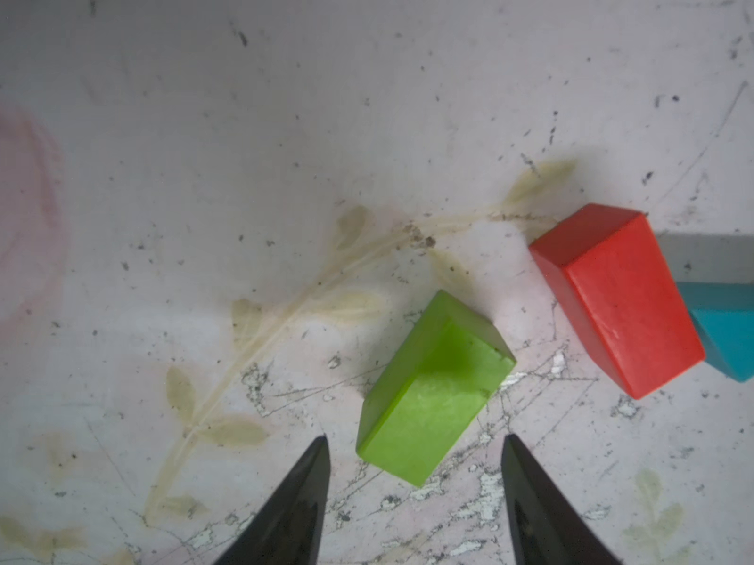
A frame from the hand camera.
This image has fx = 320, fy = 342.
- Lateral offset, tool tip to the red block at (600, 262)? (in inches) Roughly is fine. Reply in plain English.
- That's 2 inches to the right.
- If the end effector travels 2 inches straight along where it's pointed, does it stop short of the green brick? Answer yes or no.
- no
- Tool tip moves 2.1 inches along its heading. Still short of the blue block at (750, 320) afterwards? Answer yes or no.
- no
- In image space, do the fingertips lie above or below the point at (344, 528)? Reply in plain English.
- The fingertips appear above the point at (344, 528) in the shot.
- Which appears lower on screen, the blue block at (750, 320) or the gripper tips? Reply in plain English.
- The gripper tips are lower in the photo.
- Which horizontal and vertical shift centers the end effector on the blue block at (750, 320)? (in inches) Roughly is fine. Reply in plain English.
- Adjust 5 inches to the right and 1 inch up.
